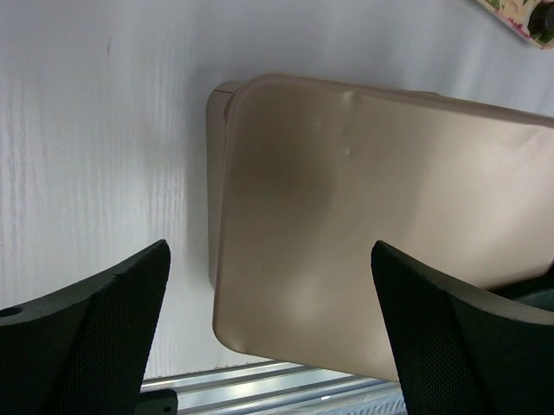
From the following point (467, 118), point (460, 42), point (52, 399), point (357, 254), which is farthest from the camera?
point (460, 42)

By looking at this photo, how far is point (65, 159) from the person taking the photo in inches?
8.73

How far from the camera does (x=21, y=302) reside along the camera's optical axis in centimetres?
24.2

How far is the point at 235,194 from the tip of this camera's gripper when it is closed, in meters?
0.039

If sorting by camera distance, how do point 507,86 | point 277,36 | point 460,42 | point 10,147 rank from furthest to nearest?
point 507,86 > point 460,42 > point 277,36 > point 10,147

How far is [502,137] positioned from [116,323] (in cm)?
17.5

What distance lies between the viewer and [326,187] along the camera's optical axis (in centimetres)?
16.7

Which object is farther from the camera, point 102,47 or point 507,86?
point 507,86

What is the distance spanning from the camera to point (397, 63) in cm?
29.4

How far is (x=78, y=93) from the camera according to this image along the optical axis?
212 millimetres

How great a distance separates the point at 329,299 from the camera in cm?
19.4

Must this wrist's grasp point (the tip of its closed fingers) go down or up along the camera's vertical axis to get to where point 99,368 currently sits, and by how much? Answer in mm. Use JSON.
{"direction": "down", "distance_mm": 24}

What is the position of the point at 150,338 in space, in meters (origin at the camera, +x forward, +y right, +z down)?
(0.125, -0.047, 0.048)

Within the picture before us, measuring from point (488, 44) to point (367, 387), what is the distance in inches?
16.42

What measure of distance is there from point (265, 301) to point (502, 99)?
0.339 m

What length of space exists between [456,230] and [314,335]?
0.101 m

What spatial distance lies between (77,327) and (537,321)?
99 millimetres

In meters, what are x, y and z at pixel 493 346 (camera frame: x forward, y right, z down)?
(0.069, 0.044, 0.028)

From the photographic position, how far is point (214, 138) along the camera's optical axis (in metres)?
0.242

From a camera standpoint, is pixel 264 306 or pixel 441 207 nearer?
pixel 441 207

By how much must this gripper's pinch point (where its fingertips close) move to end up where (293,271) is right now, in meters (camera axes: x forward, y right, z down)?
(0.038, 0.012, 0.016)

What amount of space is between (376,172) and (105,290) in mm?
125

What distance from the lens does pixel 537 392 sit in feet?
0.200

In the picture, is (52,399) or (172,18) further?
(172,18)

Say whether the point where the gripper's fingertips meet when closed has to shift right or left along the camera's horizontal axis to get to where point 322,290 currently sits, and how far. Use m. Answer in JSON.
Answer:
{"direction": "right", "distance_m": 0.028}

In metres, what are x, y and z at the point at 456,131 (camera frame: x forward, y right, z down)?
(0.155, 0.082, -0.036)

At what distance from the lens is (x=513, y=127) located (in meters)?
0.154
